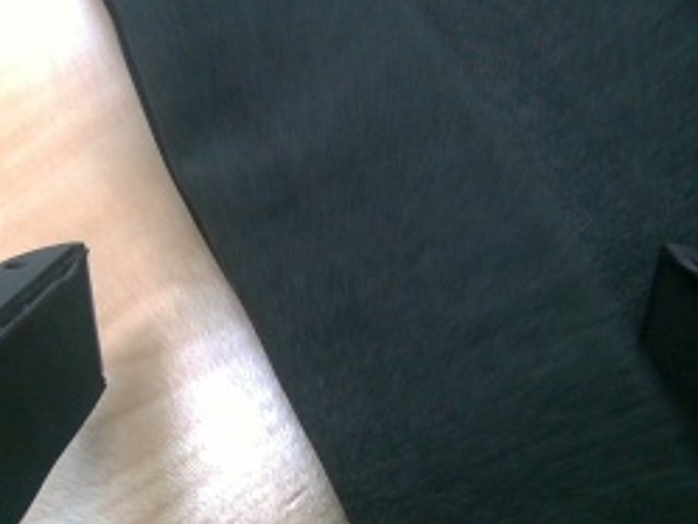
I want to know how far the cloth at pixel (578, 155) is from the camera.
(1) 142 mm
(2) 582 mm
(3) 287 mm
1
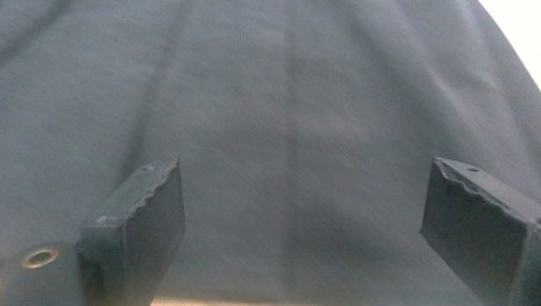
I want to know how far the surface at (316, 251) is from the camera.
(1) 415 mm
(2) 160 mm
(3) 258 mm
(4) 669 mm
2
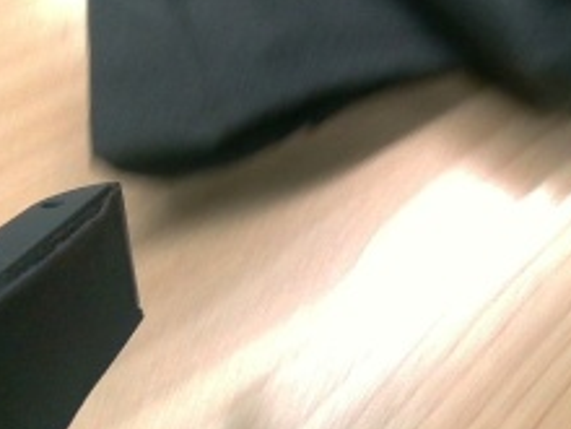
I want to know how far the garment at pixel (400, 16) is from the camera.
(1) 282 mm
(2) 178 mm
2
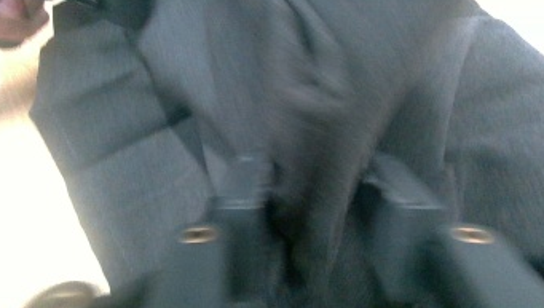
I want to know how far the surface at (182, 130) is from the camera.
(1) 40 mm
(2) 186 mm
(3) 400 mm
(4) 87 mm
2
